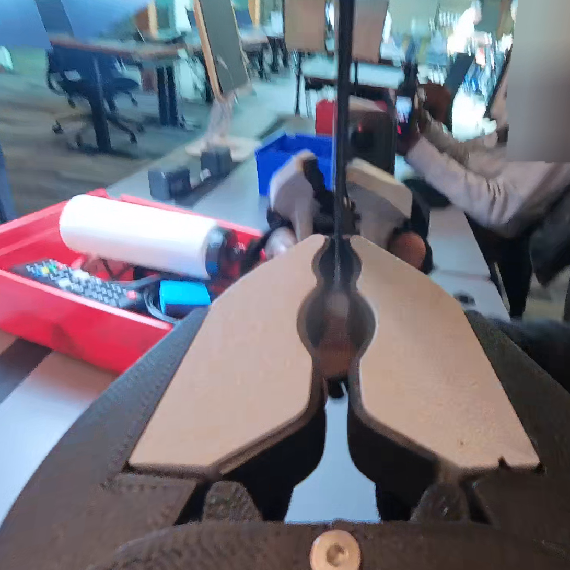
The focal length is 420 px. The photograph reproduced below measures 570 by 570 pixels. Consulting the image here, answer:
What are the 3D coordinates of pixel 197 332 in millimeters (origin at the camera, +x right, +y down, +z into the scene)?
(-17, 10, 92)

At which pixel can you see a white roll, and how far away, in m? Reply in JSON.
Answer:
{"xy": [135, 235], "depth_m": 0.535}

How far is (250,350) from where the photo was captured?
8.6cm

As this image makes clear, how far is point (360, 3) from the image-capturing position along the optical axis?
2175mm

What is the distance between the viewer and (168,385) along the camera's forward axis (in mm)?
81

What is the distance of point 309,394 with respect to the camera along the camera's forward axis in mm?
76

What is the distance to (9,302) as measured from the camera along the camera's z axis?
485mm

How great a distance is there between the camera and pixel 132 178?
98.0cm

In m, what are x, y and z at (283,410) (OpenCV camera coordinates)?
(0.001, 0.021, 0.073)

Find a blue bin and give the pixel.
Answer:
(277, 159)

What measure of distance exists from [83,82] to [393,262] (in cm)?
388.3

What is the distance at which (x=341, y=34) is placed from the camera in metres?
0.099

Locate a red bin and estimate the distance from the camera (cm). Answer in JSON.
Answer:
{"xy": [54, 316], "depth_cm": 46.1}

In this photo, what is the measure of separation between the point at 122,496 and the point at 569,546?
2.40 inches

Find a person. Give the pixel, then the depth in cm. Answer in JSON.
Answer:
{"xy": [515, 192], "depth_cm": 91.7}

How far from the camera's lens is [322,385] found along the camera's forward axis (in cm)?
7.8

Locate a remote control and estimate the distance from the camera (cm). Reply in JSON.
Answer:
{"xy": [76, 279], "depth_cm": 51.4}
